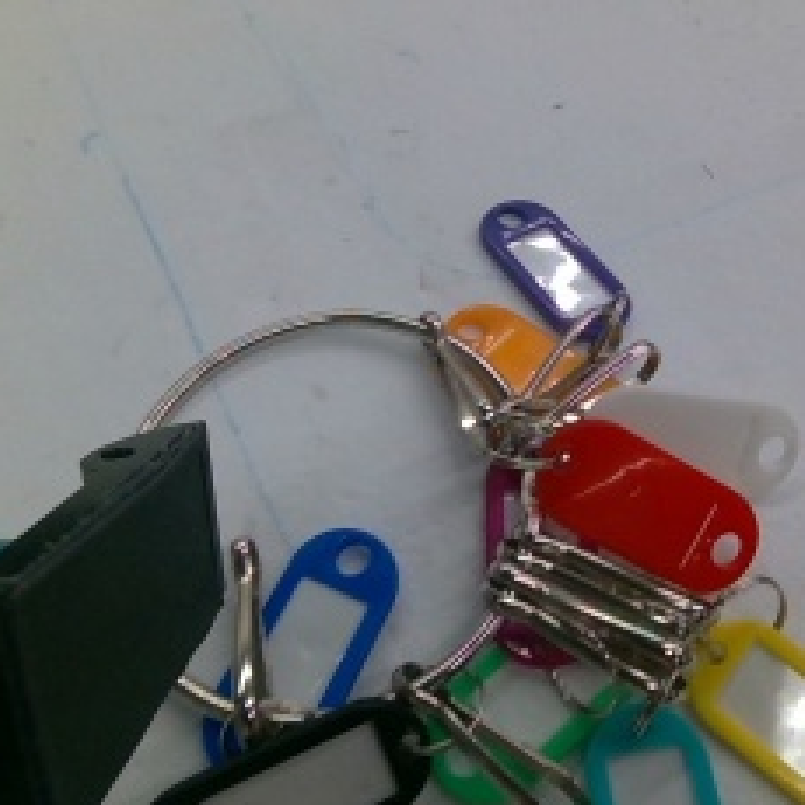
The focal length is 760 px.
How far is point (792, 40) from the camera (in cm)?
24.7
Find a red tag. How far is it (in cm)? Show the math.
Position in the image: (624, 495)
Opposite edges: (544, 450), (748, 564)
Size in the image = sqrt((748 - 544)**2 + (564 - 450)**2) = 234 px
Real size ~ 4.5 cm
Distance = focal length * real size / size in the image = 760 * 4.5 / 234 = 14.6 cm
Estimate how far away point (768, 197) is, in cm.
20.9
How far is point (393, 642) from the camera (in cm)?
14.2
